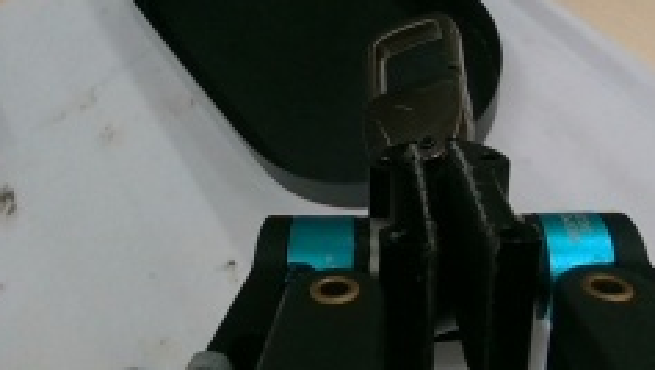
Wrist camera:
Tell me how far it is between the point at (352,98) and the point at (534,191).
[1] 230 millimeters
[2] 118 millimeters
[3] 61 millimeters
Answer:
2
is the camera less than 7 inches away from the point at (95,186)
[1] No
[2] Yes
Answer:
1
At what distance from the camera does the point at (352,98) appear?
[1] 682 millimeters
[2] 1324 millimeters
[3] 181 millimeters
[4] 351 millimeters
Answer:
4
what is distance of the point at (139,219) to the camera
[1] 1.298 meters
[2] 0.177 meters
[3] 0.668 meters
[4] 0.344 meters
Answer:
4
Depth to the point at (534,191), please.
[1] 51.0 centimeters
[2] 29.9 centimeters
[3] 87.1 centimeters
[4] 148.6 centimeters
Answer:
2
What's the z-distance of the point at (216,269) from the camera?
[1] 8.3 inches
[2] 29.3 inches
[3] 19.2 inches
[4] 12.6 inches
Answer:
4
